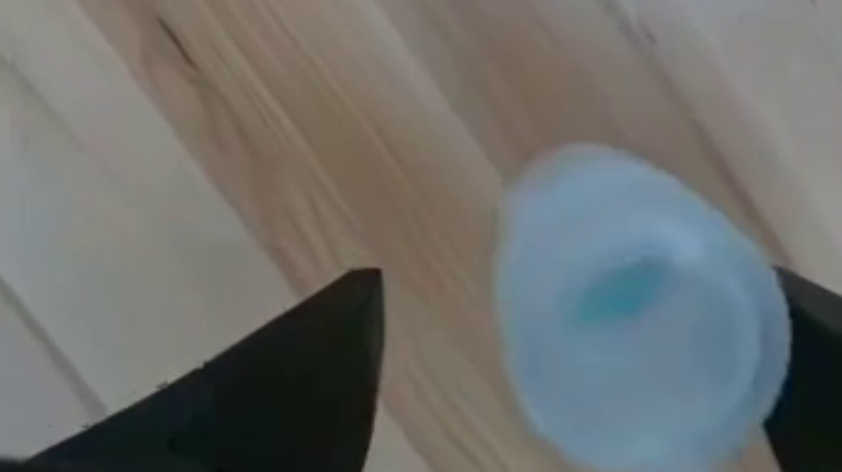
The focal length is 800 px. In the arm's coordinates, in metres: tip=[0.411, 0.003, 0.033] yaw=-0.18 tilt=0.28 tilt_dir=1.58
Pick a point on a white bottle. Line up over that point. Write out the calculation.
White bottle: pixel (643, 310)
Going straight down, the gripper lands at: (572, 303)
Error right in the image ≈ 0.007 m
Error up in the image ≈ 0.004 m
Image right, in the arm's axes = (cos(yaw), sin(yaw)) = (cos(-0.18), sin(-0.18)) = (0.984, -0.179)
Image up, in the arm's axes = (-sin(yaw), cos(yaw)) = (0.179, 0.984)
Move = error right × image right + error up × image up = 0.007 × (0.984, -0.179) + 0.004 × (0.179, 0.984) = (0.008, 0.003) m
Target = tip + move = (0.411, 0.003) + (0.008, 0.003) = (0.419, 0.006) m
Length of the move = √(0.008² + 0.003²) = 0.009 m
Lined up already (within 0.02 m)? 0.009 < 0.02, so yes
